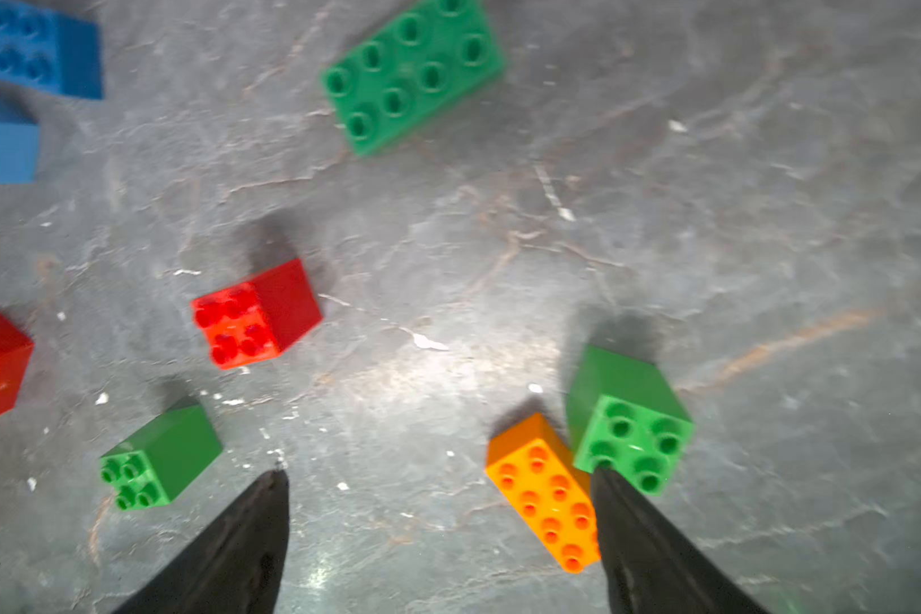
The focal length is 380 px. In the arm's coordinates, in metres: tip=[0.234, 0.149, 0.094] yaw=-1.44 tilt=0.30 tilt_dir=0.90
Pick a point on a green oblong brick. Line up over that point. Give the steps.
Green oblong brick: at (415, 62)
Spot straight below the gripper: (484, 339)
Offset right in the picture ≈ -0.025 m
Offset up in the picture ≈ 0.108 m
Picture right, in the arm's axes = (cos(yaw), sin(yaw)) = (cos(-1.44), sin(-1.44)) = (0.130, -0.991)
Picture up, in the arm's axes = (-sin(yaw), cos(yaw)) = (0.991, 0.130)
Move = offset right · picture right + offset up · picture up = -0.025 · (0.130, -0.991) + 0.108 · (0.991, 0.130) = (0.104, 0.039) m
New position = tip + move = (0.234, 0.149) + (0.104, 0.039) = (0.338, 0.188) m
Length of the move = √(0.104² + 0.039²) = 0.111 m
Lined up already (within 0.02 m)? 0.111 ≥ 0.02, so no
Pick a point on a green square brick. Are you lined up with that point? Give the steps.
Green square brick: at (629, 423)
Spot straight below the gripper: (484, 339)
Offset right in the picture ≈ 0.056 m
Offset up in the picture ≈ -0.008 m
Picture right, in the arm's axes = (cos(yaw), sin(yaw)) = (cos(-1.44), sin(-1.44)) = (0.130, -0.991)
Picture up, in the arm's axes = (-sin(yaw), cos(yaw)) = (0.991, 0.130)
Move = offset right · picture right + offset up · picture up = 0.056 · (0.130, -0.991) + (-0.008) · (0.991, 0.130) = (-0.001, -0.057) m
New position = tip + move = (0.234, 0.149) + (-0.001, -0.057) = (0.233, 0.092) m
Length of the move = √((-0.001)² + (-0.057)²) = 0.057 m
Lined up (within 0.02 m)? 0.057 ≥ 0.02, so no
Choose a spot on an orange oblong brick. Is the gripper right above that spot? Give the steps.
Orange oblong brick: at (545, 494)
Spot straight below the gripper: (484, 339)
Offset right in the picture ≈ 0.031 m
Offset up in the picture ≈ -0.061 m
Picture right, in the arm's axes = (cos(yaw), sin(yaw)) = (cos(-1.44), sin(-1.44)) = (0.130, -0.991)
Picture up, in the arm's axes = (-sin(yaw), cos(yaw)) = (0.991, 0.130)
Move = offset right · picture right + offset up · picture up = 0.031 · (0.130, -0.991) + (-0.061) · (0.991, 0.130) = (-0.056, -0.039) m
New position = tip + move = (0.234, 0.149) + (-0.056, -0.039) = (0.178, 0.110) m
Length of the move = √((-0.056)² + (-0.039)²) = 0.068 m
Lined up (within 0.02 m)? 0.068 ≥ 0.02, so no
